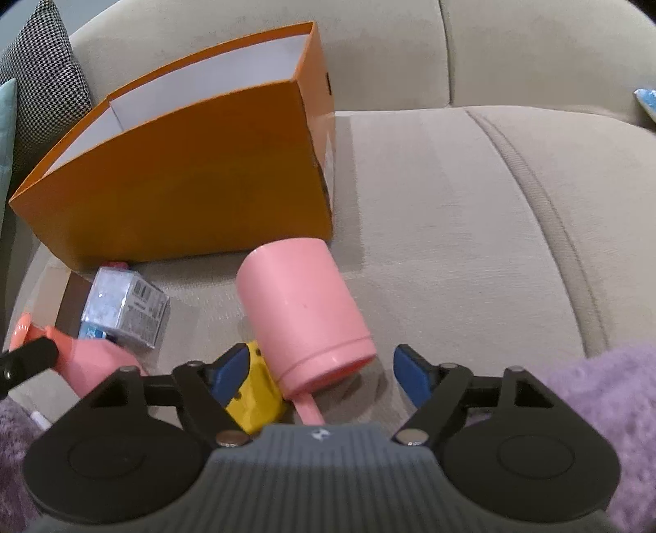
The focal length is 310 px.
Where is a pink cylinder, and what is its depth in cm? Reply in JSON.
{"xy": [313, 335], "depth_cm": 13.3}
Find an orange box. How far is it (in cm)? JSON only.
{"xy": [210, 154], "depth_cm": 14.3}
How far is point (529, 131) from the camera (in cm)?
26.8
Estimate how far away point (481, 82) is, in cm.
32.4
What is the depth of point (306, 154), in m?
0.149
